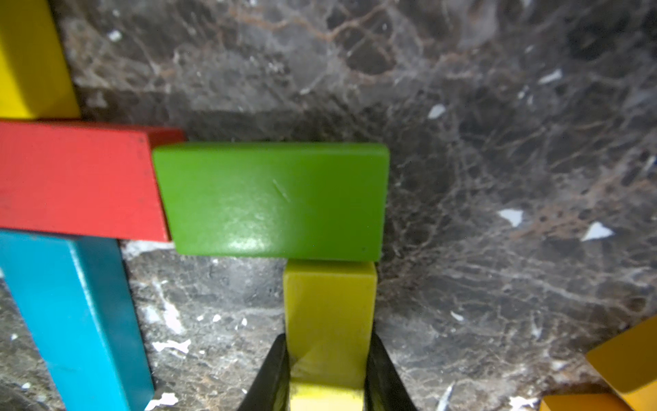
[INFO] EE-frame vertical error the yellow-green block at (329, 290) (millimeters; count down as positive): -36
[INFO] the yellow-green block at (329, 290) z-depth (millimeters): 70
